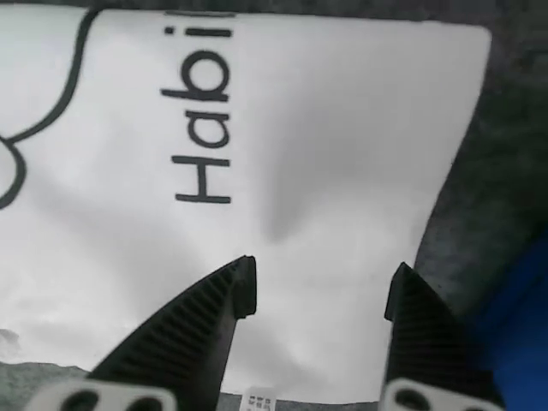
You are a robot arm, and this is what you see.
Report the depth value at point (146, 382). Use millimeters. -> Looks like 79 mm.
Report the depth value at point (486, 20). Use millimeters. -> Looks like 107 mm.
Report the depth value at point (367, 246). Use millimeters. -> Looks like 146 mm.
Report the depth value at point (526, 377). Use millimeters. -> Looks like 143 mm.
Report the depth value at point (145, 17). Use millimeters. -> Looks like 112 mm.
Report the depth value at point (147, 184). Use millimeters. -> Looks like 137 mm.
